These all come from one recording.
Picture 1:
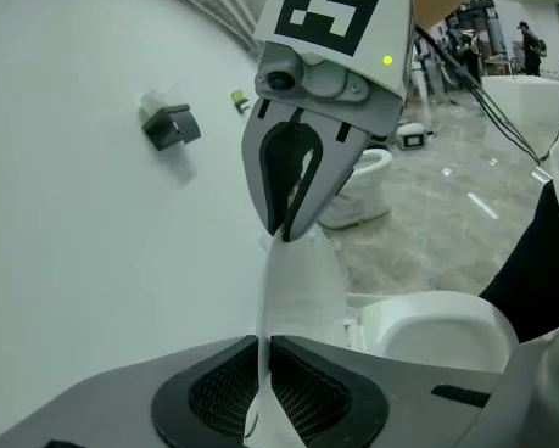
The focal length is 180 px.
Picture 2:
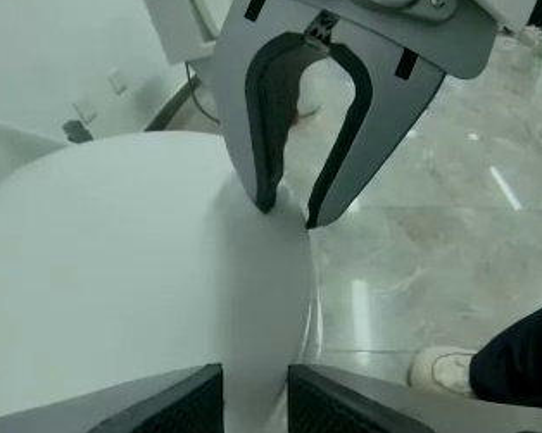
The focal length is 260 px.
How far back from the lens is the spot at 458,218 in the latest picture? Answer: The camera is separated from the spot at 458,218 in the latest picture by 684mm.
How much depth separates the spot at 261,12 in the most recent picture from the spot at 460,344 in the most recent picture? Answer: The offset in depth of the spot at 460,344 in the most recent picture relative to the spot at 261,12 in the most recent picture is 366mm.
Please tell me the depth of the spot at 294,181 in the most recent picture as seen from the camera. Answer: The z-distance from the camera to the spot at 294,181 in the most recent picture is 882mm.
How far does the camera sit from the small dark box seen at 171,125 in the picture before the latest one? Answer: Looking through the camera, the small dark box seen at 171,125 in the picture before the latest one is about 516mm away.
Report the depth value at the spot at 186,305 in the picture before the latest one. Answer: The range from the camera to the spot at 186,305 in the picture before the latest one is 457mm.
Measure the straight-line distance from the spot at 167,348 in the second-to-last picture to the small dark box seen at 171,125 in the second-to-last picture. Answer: The segment joining the spot at 167,348 in the second-to-last picture and the small dark box seen at 171,125 in the second-to-last picture has a length of 667mm.
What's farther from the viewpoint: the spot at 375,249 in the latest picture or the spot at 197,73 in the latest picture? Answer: Between the spot at 197,73 in the latest picture and the spot at 375,249 in the latest picture, the one that lies farther from the camera is the spot at 197,73 in the latest picture.
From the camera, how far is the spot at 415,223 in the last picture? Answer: The spot at 415,223 in the last picture lies at roughly 694mm from the camera.
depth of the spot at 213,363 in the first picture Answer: The spot at 213,363 in the first picture sits 64mm from the camera.
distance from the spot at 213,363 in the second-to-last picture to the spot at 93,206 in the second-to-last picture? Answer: Between the spot at 213,363 in the second-to-last picture and the spot at 93,206 in the second-to-last picture, the distance is 465mm.
